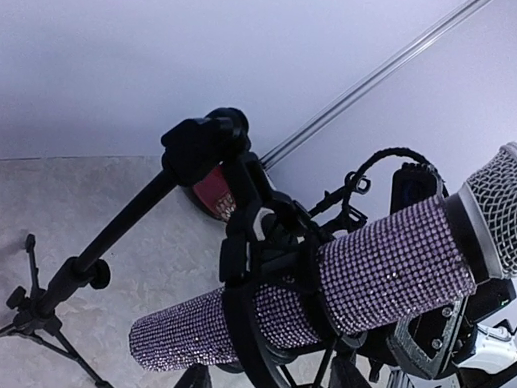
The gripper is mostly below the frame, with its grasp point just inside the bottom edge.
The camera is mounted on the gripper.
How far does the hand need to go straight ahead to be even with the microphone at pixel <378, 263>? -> 0.036 metres
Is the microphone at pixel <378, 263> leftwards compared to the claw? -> no
